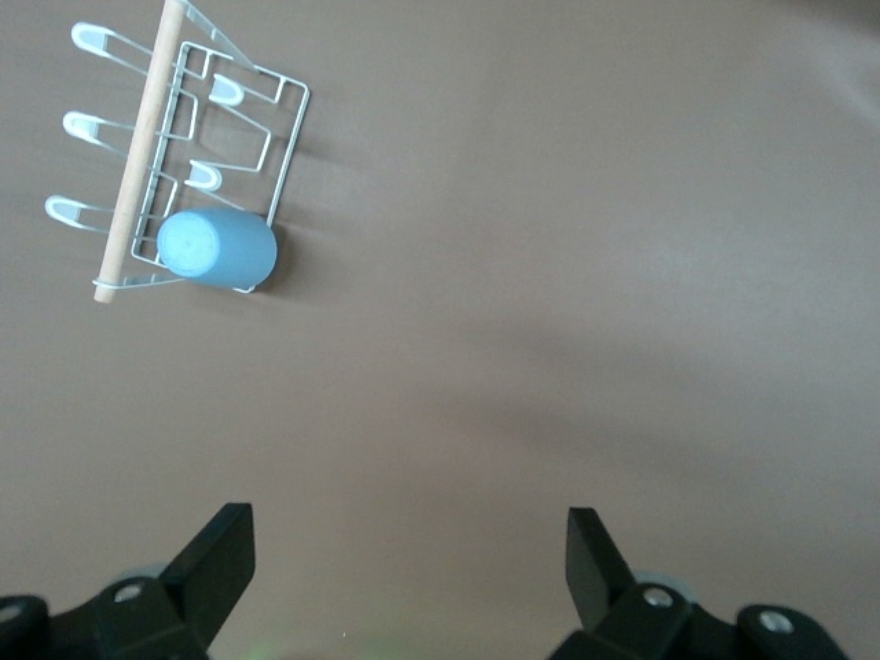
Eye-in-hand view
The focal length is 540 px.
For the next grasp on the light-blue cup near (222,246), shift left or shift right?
Left.
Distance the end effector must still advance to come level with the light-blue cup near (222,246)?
11.1in.
